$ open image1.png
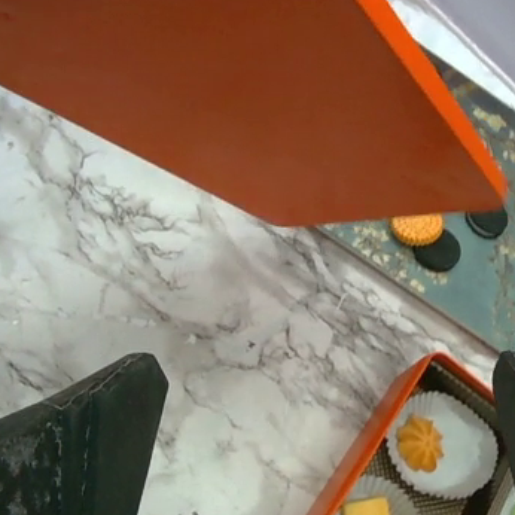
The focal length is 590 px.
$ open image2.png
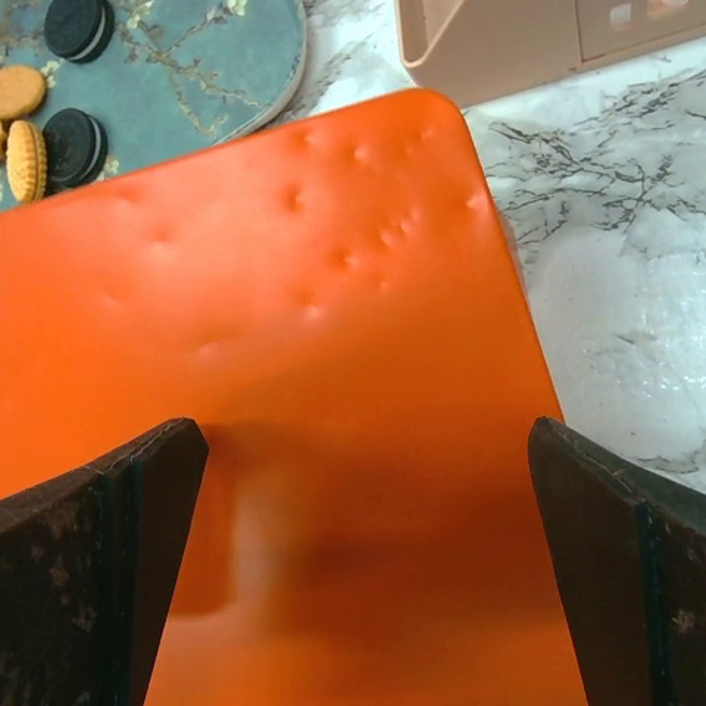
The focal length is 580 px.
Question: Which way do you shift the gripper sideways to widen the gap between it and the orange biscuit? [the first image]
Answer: Left

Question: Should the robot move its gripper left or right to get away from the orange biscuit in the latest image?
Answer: Right

